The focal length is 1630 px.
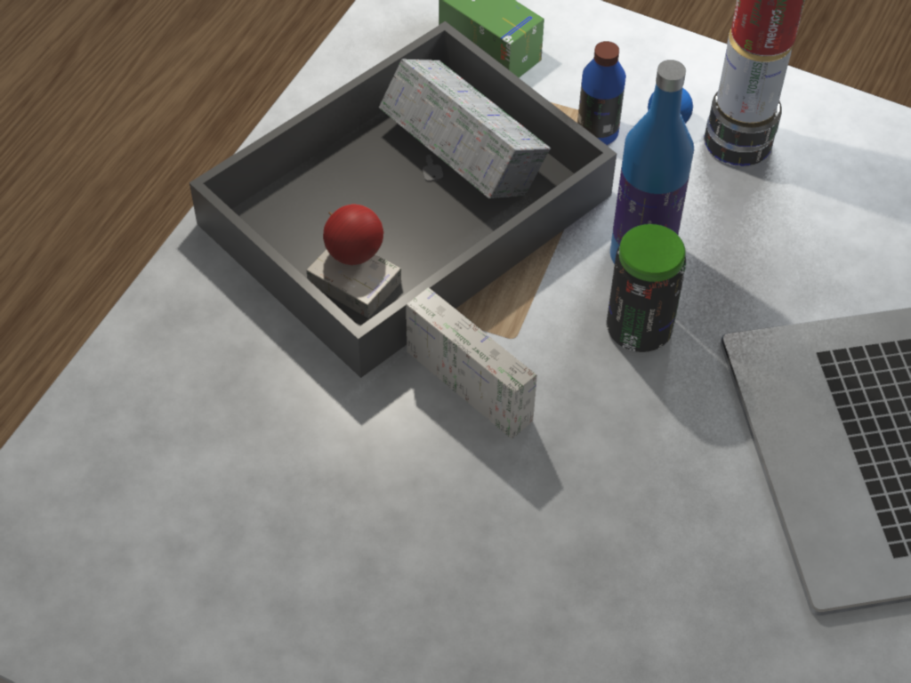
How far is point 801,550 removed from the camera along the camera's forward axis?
5.523ft

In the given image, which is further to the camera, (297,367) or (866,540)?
(297,367)

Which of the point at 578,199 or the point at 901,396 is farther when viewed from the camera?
the point at 578,199

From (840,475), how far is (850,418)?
0.244ft

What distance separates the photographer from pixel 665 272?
5.669 feet

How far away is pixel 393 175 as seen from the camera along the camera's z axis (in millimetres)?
1990

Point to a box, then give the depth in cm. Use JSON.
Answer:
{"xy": [463, 128], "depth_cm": 192.6}

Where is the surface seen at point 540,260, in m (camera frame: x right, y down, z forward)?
(0.100, -0.096, 1.919)

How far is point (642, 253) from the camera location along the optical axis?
68.58 inches

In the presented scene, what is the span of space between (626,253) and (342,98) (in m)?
0.44

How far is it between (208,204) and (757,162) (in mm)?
670

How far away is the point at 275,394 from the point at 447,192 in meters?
0.35

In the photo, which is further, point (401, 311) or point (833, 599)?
point (401, 311)

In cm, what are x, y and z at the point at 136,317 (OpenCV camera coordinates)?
(-36.4, -2.8, 186.5)

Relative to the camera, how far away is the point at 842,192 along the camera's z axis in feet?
6.51

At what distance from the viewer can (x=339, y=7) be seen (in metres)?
3.16

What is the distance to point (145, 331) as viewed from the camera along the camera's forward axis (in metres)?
1.85

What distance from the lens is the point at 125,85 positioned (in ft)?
9.95
